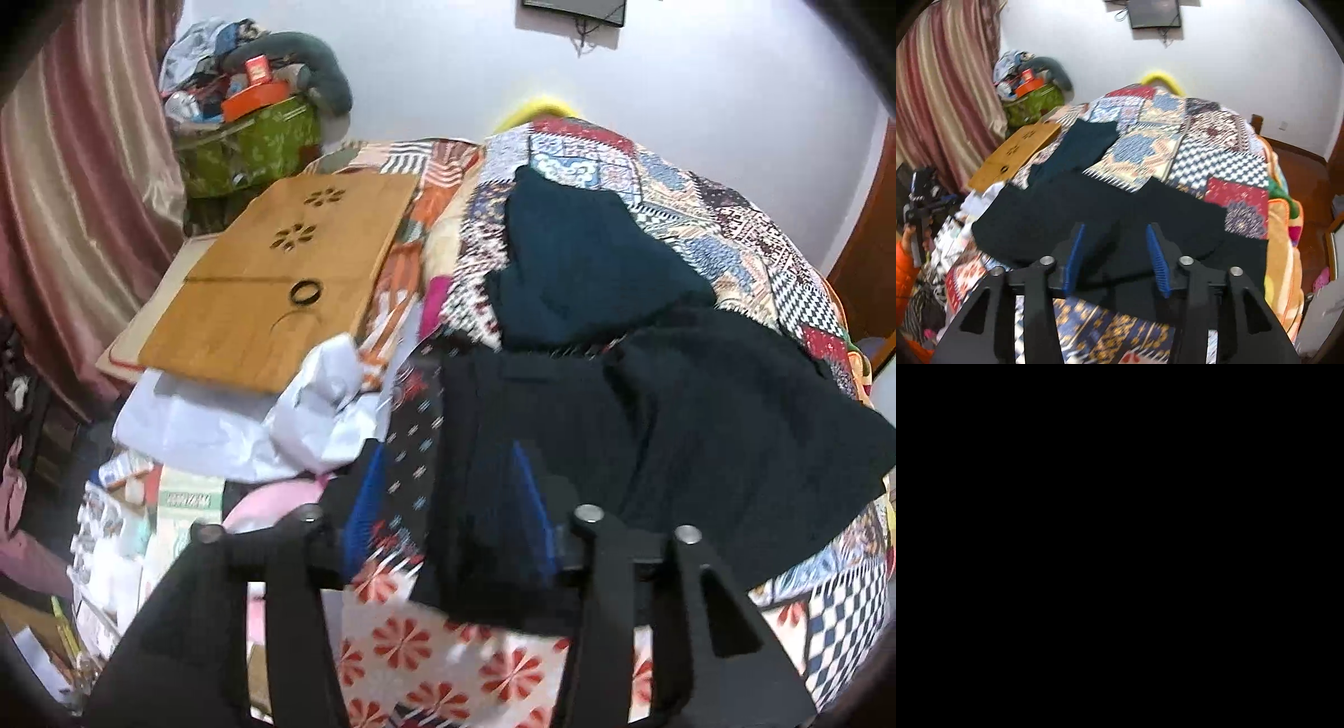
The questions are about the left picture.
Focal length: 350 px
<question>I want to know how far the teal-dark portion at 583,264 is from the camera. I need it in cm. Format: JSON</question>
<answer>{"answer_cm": 36.6}</answer>
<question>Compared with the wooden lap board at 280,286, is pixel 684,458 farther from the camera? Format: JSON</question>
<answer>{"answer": false}</answer>
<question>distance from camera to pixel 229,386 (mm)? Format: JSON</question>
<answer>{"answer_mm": 318}</answer>
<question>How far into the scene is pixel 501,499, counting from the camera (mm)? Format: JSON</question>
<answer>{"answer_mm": 189}</answer>
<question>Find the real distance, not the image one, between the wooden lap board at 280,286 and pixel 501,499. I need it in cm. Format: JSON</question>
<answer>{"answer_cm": 36.8}</answer>
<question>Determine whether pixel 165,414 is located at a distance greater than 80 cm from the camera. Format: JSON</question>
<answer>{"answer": false}</answer>
